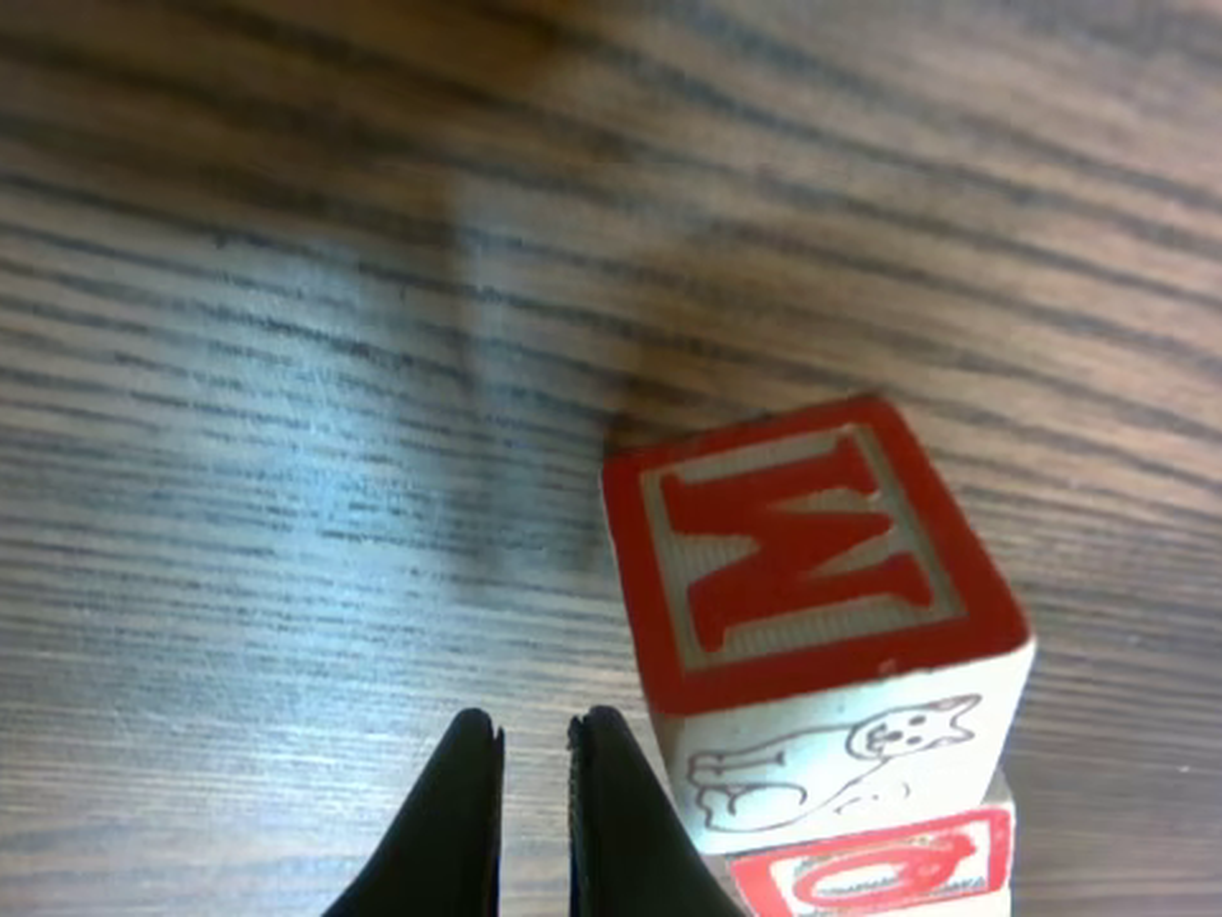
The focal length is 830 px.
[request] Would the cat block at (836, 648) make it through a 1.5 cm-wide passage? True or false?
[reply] false
